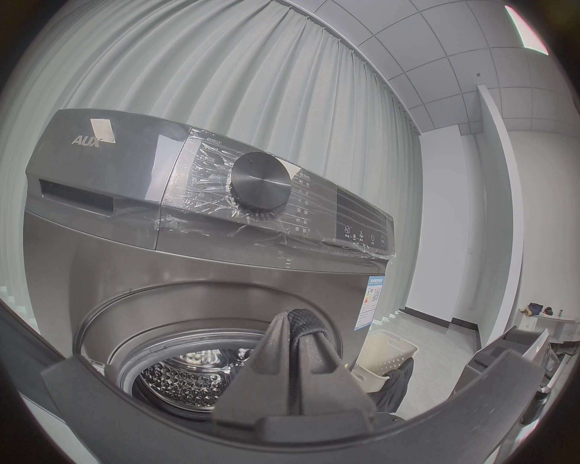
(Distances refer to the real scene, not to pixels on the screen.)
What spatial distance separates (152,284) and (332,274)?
0.213m

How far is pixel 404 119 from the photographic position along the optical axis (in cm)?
160.1

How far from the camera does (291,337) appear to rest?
0.063 metres

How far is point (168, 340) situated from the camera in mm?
121

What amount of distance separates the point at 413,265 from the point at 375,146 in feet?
5.627

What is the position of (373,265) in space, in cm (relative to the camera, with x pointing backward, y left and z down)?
(-26.4, -15.4, 6.4)

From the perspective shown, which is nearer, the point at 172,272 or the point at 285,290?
the point at 172,272

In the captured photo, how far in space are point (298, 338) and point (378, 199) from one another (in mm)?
1388

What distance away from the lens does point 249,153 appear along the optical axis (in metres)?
0.140

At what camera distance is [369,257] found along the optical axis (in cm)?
25.1

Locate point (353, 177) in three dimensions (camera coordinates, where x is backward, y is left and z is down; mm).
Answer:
(-1024, -450, -379)

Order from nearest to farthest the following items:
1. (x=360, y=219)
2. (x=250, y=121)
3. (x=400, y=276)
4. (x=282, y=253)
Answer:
(x=282, y=253) → (x=360, y=219) → (x=250, y=121) → (x=400, y=276)

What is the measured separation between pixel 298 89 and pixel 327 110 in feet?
0.773

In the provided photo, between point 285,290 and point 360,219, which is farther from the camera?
point 360,219

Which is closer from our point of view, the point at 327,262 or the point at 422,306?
the point at 327,262

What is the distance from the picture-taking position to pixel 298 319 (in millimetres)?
71

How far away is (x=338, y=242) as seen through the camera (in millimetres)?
201

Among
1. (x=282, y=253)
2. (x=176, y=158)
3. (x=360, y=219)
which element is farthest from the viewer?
(x=360, y=219)

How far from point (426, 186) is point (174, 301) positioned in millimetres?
2837

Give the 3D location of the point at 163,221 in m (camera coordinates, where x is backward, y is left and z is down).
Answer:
(-0.112, 0.109, -0.008)

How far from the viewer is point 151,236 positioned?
10.8 centimetres

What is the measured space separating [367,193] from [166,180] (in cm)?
125.1

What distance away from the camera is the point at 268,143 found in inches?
28.54
